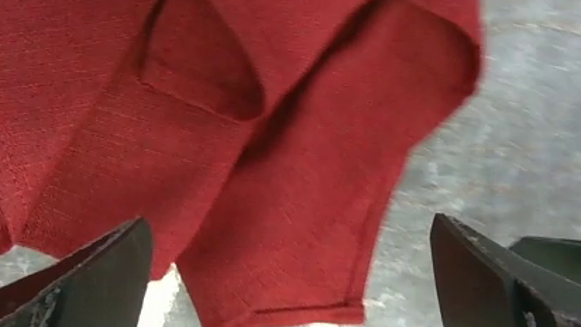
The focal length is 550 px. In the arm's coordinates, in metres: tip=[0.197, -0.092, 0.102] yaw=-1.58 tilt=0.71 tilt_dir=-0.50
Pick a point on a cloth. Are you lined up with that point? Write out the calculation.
Cloth: pixel (200, 28)
Going straight down, the gripper lands at: (221, 166)
Offset right in the picture ~ -0.005 m
Offset up in the picture ~ 0.052 m
Picture right, in the arm's axes = (cos(yaw), sin(yaw)) = (cos(-1.58), sin(-1.58)) = (-0.009, -1.000)
Picture up, in the arm's axes = (-sin(yaw), cos(yaw)) = (1.000, -0.009)
Move = offset right * picture right + offset up * picture up = -0.005 * (-0.009, -1.000) + 0.052 * (1.000, -0.009) = (0.052, 0.005) m
New position = tip + move = (0.197, -0.092) + (0.052, 0.005) = (0.249, -0.087) m
Length of the move = sqrt(0.052**2 + 0.005**2) = 0.052 m
Lined up (within 0.02 m)? 0.052 >= 0.02, so no
